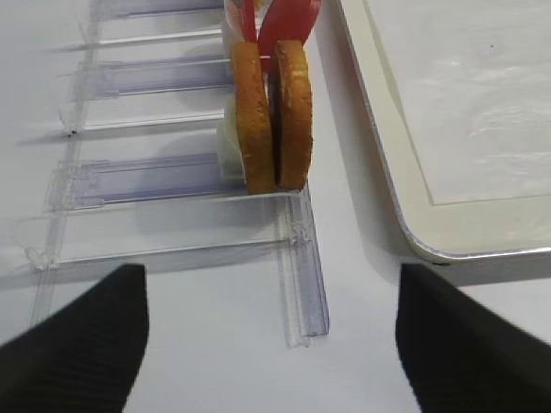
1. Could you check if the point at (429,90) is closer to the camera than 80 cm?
Yes.
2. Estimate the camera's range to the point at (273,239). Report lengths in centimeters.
31.8
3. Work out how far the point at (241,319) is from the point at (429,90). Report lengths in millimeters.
242
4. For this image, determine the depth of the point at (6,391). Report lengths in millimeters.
64
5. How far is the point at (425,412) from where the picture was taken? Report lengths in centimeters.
10.5
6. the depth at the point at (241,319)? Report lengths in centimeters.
28.9
